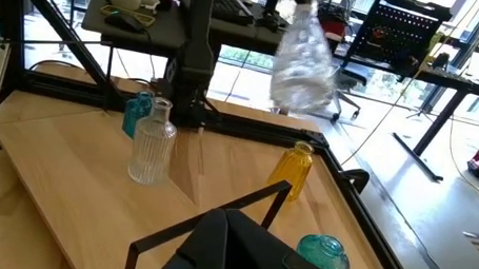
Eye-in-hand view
Input: The blue vase at pixel <320, 249> — depth? Use centimetres.
Output: Around 43.6 cm.
Input: How far to the left or right of where the gripper is pointing is the blue vase at pixel <320, 249>? Use centimetres.
Output: Around 14.9 cm to the right.
